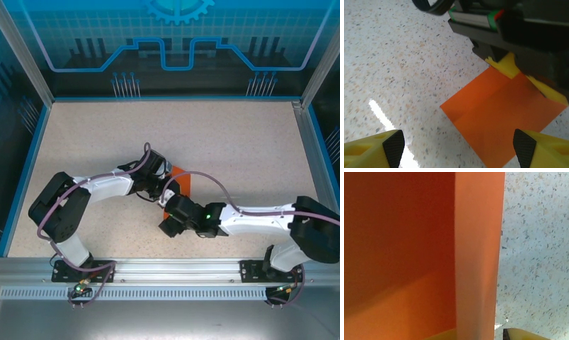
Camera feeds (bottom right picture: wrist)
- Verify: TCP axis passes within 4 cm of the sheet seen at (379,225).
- No
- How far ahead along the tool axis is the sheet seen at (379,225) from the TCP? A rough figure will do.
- About 0.02 m.
